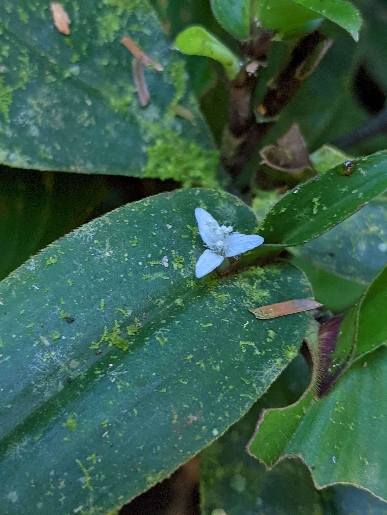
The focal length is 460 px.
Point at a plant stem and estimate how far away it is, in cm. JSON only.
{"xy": [270, 103], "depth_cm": 14.0}
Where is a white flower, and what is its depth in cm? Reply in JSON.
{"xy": [220, 242], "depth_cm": 10.5}
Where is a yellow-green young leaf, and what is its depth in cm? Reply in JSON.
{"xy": [207, 48], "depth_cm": 11.8}
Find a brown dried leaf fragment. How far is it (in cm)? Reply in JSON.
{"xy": [284, 308], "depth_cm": 10.9}
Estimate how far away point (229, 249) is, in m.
0.11
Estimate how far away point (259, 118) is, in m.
0.14
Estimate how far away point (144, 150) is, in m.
0.14
